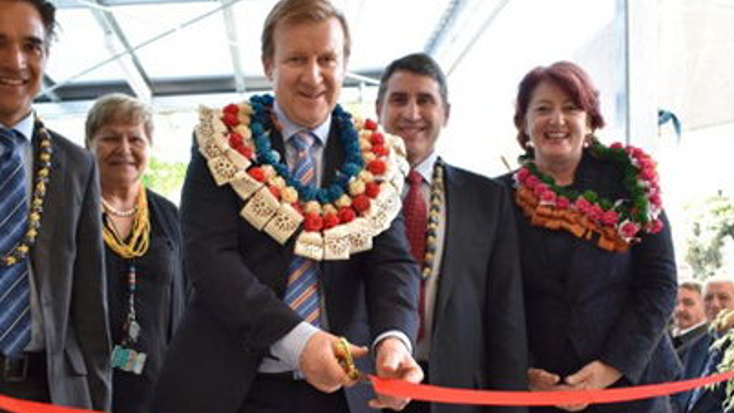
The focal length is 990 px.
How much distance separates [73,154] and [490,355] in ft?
4.01

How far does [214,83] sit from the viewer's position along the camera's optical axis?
12.0m

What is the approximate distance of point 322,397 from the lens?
88.3 inches

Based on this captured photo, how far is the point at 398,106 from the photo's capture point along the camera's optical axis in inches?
113

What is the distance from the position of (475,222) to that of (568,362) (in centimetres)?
50

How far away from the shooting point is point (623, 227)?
2.87 meters

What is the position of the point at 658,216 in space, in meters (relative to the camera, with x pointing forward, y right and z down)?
(2.96, 0.86, 0.03)

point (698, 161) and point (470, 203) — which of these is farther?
point (698, 161)

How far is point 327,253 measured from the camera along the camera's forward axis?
223cm

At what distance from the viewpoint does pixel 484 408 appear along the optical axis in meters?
2.64

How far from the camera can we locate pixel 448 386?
2.56 metres

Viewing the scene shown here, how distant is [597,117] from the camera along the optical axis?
3.08m

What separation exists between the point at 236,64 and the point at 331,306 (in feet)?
29.4

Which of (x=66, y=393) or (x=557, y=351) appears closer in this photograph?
(x=66, y=393)

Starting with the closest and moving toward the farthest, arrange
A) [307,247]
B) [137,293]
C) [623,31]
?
[307,247] < [137,293] < [623,31]

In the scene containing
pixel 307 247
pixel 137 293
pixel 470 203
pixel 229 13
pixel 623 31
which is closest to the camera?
pixel 307 247

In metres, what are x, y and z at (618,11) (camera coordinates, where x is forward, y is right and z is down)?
(4.81, 1.20, -0.93)

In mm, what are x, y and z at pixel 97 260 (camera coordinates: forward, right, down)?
(2413, -666, 133)

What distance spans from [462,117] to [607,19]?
15.6 ft

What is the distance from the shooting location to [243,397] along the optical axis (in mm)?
2181

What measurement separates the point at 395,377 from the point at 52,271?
0.84m

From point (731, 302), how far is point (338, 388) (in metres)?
4.29

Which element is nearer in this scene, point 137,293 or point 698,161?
point 137,293
